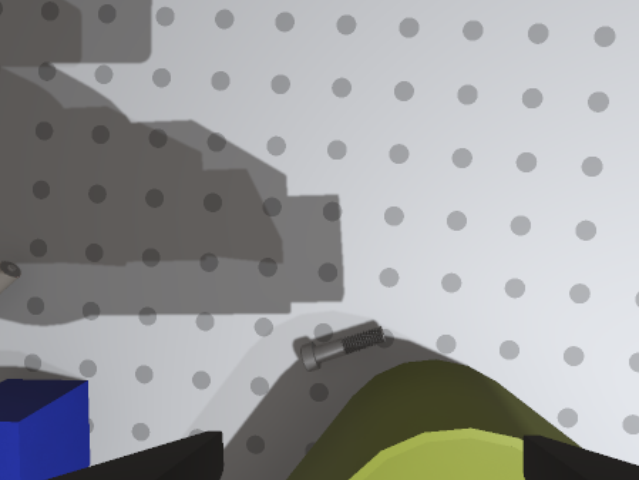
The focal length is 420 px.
[request] how far away is point column 343, row 138 from the camera in this shot
Give it in millimetres. Number only.
[reply] 194
[request] Depth to the block at column 27, row 433, please. Give it in millimetres. Number only.
[reply] 177
[request] Please report the distance between the lens and the bolt at column 339, row 348. Give it in millimetres. Number only.
[reply] 190
[request] Checking: how far is the bolt at column 339, row 348 from the block at column 27, row 433 (millimetres)? Number only.
[reply] 131
[request] I want to know how far point column 29, row 10 is from the camera. Give it in millimetres. Number only.
[reply] 206
[request] Camera-to-point column 629, row 13 range (millimetres)? Number only.
[reply] 178
[request] what is distance of point column 255, row 207 to the camera
Give it in millimetres. Number only.
[reply] 200
[request] Less than 100 mm from the camera: is that where point column 236, row 66 is?
[reply] no
